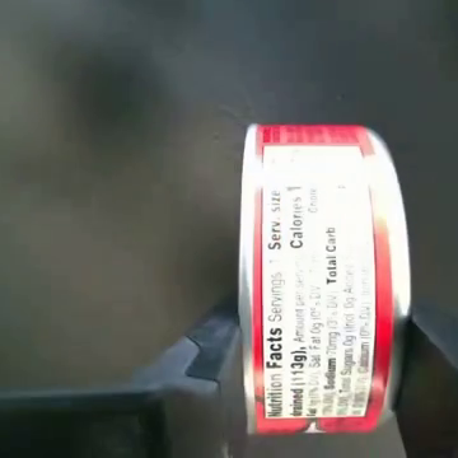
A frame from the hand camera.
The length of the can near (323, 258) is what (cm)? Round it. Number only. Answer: 7
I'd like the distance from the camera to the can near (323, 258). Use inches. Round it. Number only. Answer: 3
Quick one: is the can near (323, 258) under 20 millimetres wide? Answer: No.
